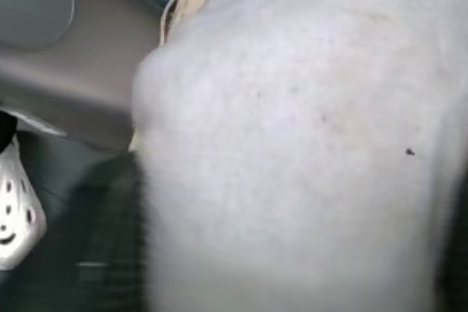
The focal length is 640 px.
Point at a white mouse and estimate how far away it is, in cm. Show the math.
Location: (311, 111)
Edge pixels: (146, 193), (463, 170)
Size in the image = √((463 - 146)² + (193 - 170)²) = 318 px
True size ≈ 3.9 cm
Depth = focal length × true size / size in the image = 640 × 3.9 / 318 = 7.8 cm
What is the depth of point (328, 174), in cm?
7.4
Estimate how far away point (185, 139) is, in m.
0.078
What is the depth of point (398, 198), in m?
0.074
